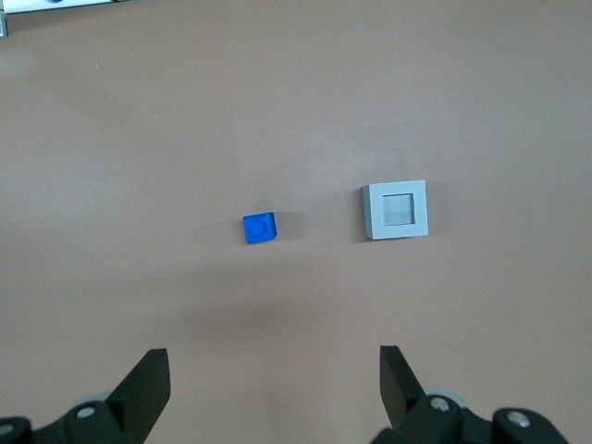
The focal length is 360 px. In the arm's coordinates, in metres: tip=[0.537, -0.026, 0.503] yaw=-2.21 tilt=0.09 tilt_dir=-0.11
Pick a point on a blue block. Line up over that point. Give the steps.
Blue block: at (260, 226)
Going straight down, the gripper lands at: (309, 236)
Gap right in the picture: about -0.079 m
Gap up in the picture: about 0.026 m
Picture right, in the arm's axes = (cos(yaw), sin(yaw)) = (cos(-2.21), sin(-2.21)) = (-0.597, -0.803)
Picture up, in the arm's axes = (-sin(yaw), cos(yaw)) = (0.803, -0.597)
Move = gap right * picture right + gap up * picture up = -0.079 * (-0.597, -0.803) + 0.026 * (0.803, -0.597) = (0.068, 0.048) m
Target = tip + move = (0.537, -0.026) + (0.068, 0.048) = (0.605, 0.022) m
Length of the move = sqrt(0.068^2 + 0.048^2) = 0.083 m
Lined up already (within 0.02 m)? 0.083 >= 0.02, so no
